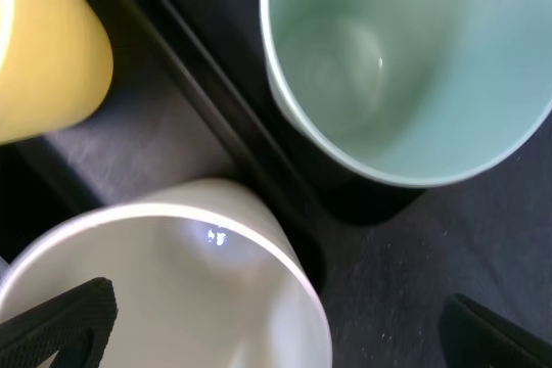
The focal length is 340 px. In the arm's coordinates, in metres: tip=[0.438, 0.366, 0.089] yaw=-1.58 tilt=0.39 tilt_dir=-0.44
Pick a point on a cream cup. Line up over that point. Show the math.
Cream cup: at (155, 286)
Spot straight below the gripper: (255, 239)
Error right in the picture ≈ -0.044 m
Error up in the picture ≈ -0.017 m
Picture right, in the arm's axes = (cos(yaw), sin(yaw)) = (cos(-1.58), sin(-1.58)) = (-0.009, -1.000)
Picture up, in the arm's axes = (-sin(yaw), cos(yaw)) = (1.000, -0.009)
Move = error right * picture right + error up * picture up = -0.044 * (-0.009, -1.000) + (-0.017) * (1.000, -0.009) = (-0.017, 0.044) m
New position = tip + move = (0.438, 0.366) + (-0.017, 0.044) = (0.421, 0.410) m
Length of the move = sqrt((-0.017)^2 + 0.044^2) = 0.047 m
Lined up already (within 0.02 m)? 0.047 >= 0.02, so no
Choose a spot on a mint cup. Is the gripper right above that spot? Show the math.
Mint cup: at (411, 82)
Spot straight below the gripper: (255, 239)
Error right in the picture ≈ 0.063 m
Error up in the picture ≈ 0.074 m
Picture right, in the arm's axes = (cos(yaw), sin(yaw)) = (cos(-1.58), sin(-1.58)) = (-0.009, -1.000)
Picture up, in the arm's axes = (-sin(yaw), cos(yaw)) = (1.000, -0.009)
Move = error right * picture right + error up * picture up = 0.063 * (-0.009, -1.000) + 0.074 * (1.000, -0.009) = (0.073, -0.064) m
New position = tip + move = (0.438, 0.366) + (0.073, -0.064) = (0.511, 0.302) m
Length of the move = sqrt(0.073^2 + (-0.064)^2) = 0.097 m
Lined up (within 0.02 m)? 0.097 >= 0.02, so no
